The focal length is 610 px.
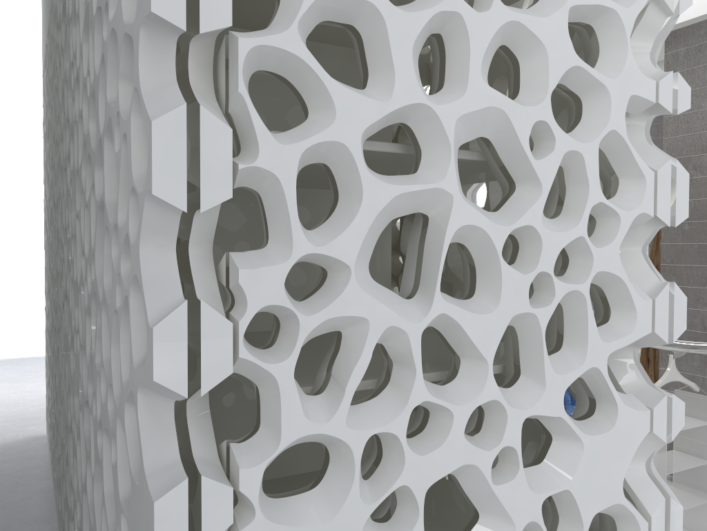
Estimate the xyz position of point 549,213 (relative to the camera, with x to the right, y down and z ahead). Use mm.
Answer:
(445, -116, 1386)

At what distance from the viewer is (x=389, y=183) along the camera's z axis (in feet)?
3.55

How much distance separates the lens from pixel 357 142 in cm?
105

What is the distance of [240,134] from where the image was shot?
3.25 ft

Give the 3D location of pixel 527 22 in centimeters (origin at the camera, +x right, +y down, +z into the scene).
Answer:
(35, -48, 122)

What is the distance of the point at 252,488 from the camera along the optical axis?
38.3 inches

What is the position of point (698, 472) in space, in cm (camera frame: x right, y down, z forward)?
(173, 104, 307)

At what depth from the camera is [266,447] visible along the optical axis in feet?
3.28

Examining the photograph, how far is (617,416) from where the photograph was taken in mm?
1383

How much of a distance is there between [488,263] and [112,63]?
0.91 meters

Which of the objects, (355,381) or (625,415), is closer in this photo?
(355,381)

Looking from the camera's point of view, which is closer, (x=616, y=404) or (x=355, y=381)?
(x=355, y=381)

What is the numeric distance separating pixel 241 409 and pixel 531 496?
38.8 inches

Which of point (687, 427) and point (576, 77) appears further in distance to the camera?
point (687, 427)

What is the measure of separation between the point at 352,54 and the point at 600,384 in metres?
1.34

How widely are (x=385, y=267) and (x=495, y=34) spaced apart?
110 centimetres

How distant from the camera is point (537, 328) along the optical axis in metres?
1.27

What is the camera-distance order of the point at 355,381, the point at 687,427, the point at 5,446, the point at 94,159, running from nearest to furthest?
the point at 355,381 < the point at 94,159 < the point at 687,427 < the point at 5,446

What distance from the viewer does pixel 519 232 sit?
127 centimetres

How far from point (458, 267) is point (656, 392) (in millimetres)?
789

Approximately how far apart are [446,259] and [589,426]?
2.88 ft

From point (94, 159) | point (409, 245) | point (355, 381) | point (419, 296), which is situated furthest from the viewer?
point (94, 159)

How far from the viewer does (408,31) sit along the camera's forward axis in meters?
1.09
